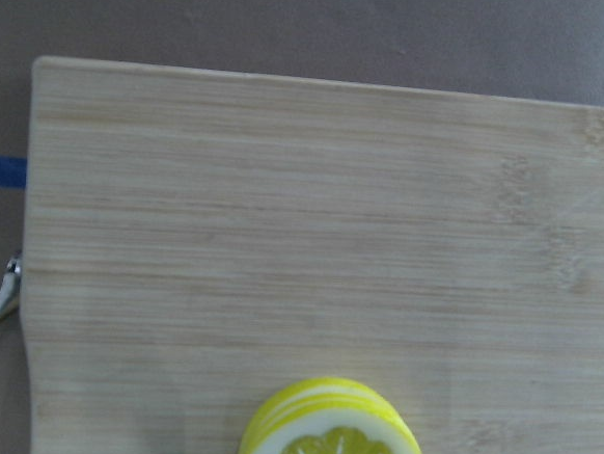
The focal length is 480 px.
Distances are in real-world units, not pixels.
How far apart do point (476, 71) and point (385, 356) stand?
114mm

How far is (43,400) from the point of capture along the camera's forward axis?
15.9 centimetres

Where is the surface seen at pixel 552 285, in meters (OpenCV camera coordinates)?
(0.092, 0.021, 0.179)

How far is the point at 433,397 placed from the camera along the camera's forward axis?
17.6 cm

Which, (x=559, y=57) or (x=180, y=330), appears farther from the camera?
(x=559, y=57)

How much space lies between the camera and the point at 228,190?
6.34 inches

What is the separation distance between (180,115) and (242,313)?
2.74 inches

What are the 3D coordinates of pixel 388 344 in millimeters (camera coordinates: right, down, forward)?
(31, 42, 172)

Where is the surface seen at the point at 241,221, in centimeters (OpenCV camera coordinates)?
(-2.1, -0.2, 16.2)

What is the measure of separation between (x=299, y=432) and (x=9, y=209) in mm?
124

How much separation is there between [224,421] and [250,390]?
14 mm

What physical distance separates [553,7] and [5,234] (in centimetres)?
22.2

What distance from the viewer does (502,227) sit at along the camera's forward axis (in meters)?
0.17

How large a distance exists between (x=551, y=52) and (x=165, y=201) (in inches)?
6.25

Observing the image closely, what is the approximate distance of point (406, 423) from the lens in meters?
0.17

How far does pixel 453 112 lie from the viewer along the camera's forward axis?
16.9cm

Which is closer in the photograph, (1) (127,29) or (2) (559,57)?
(1) (127,29)

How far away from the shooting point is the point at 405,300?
17.2 centimetres

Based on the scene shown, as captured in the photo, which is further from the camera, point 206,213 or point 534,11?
point 534,11

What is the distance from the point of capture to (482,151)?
0.17 m

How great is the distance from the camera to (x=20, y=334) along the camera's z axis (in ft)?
0.55
